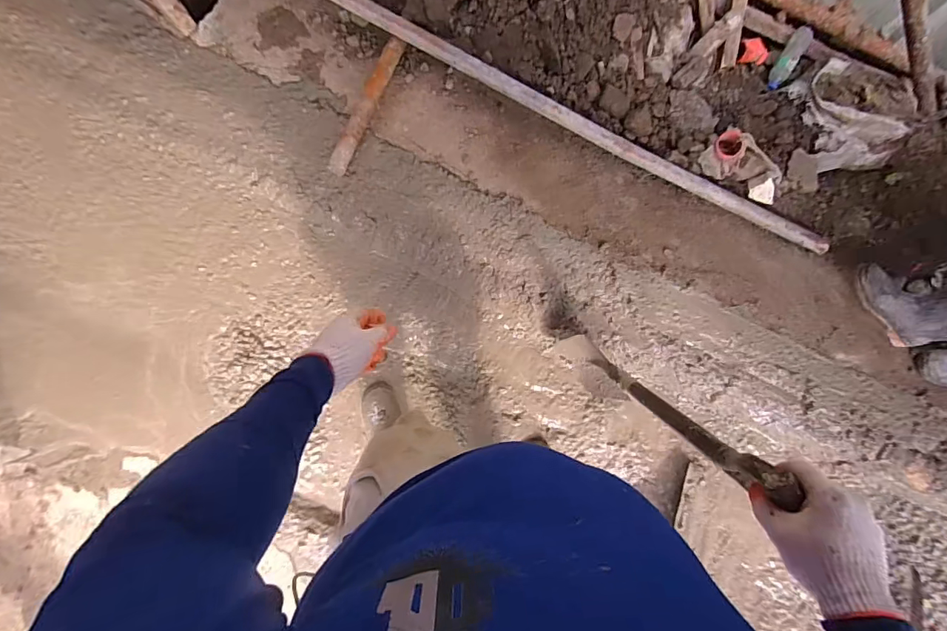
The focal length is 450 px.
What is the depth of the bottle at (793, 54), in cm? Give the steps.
Opposite edges: (809, 27), (768, 89)
Actual size ≈ 23.4 cm
Size in pixels = √((809 − 768)² + (89 − 27)²) = 74 px
Depth = focal length × actual size ÷ size in pixels = 450 × 23.4 ÷ 74 = 142.3 cm
